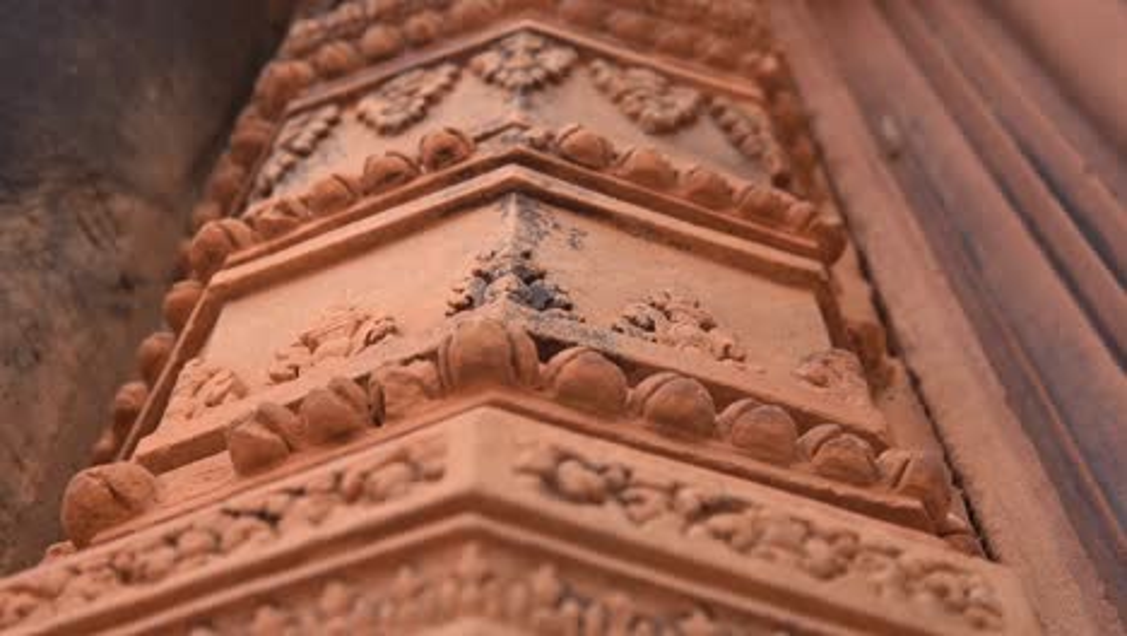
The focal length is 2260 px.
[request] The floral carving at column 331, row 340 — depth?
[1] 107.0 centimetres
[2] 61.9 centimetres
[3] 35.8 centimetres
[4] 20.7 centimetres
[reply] 1
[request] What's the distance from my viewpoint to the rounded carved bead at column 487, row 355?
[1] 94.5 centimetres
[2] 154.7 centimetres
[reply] 1
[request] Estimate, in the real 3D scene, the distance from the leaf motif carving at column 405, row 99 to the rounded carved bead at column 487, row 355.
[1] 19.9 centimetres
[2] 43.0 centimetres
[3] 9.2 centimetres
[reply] 2
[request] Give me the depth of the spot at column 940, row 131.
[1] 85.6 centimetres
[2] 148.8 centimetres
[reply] 2
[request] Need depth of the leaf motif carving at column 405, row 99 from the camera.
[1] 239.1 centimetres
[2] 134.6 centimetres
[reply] 2
